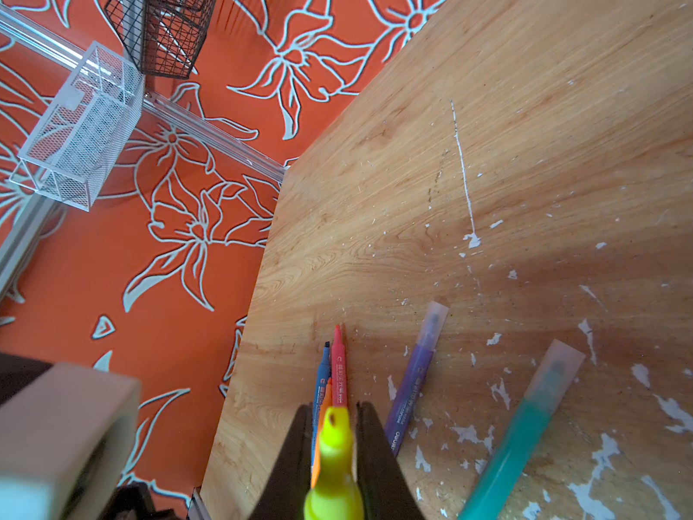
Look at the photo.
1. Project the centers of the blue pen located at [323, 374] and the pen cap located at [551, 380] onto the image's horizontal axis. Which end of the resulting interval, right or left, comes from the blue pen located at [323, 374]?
left
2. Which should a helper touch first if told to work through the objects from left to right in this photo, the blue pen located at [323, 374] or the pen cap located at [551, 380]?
the blue pen
